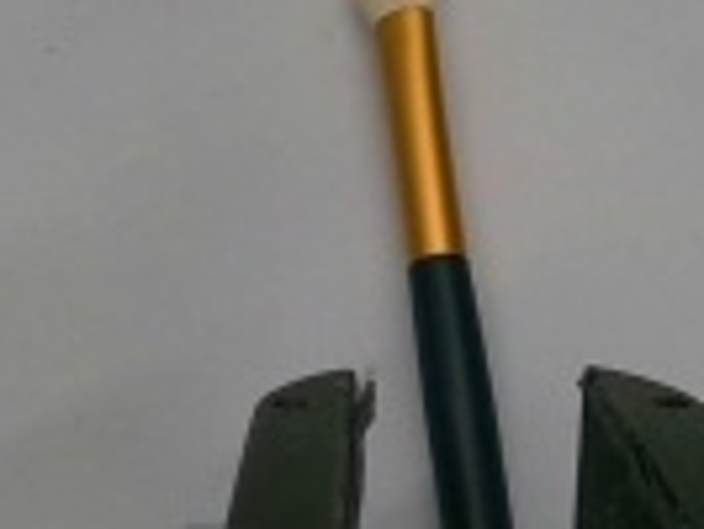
spatial distance the surface at 643,124 to the thin makeup brush at 420,140: 3.0 cm.
the surface at 569,452 z distance from camera: 13.4 cm.
the thin makeup brush at 420,140 distance from lens: 14.9 cm.
range to the surface at 97,124: 15.6 cm.
the surface at 262,484 camera distance: 8.3 cm.
depth at the surface at 600,351: 14.0 cm.
estimated depth of the surface at 696,462: 8.3 cm.
the surface at 516,457 depth estimate: 13.4 cm.
